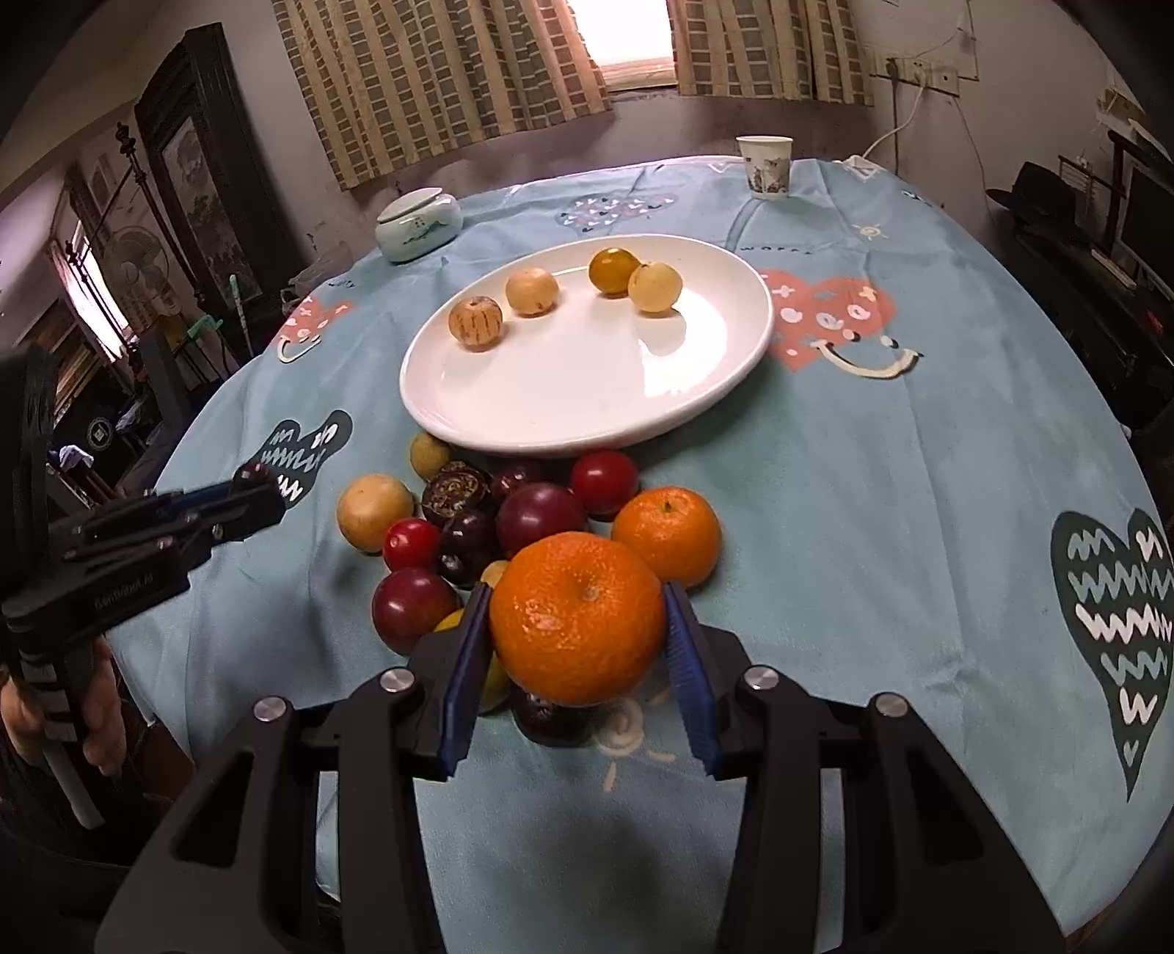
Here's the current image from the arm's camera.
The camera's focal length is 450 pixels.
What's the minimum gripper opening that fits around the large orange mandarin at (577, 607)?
4.4 cm.
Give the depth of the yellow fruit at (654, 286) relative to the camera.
28.8 cm.
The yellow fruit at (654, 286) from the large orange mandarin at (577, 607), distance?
25.1 cm.
